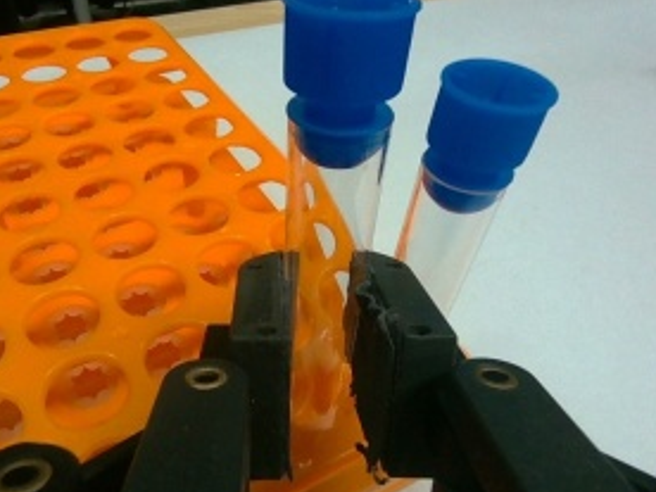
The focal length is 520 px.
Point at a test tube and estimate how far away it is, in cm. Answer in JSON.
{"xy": [495, 98], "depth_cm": 7.7}
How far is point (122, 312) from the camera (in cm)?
13.0
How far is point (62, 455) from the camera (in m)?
0.06
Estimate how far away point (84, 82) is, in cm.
21.0
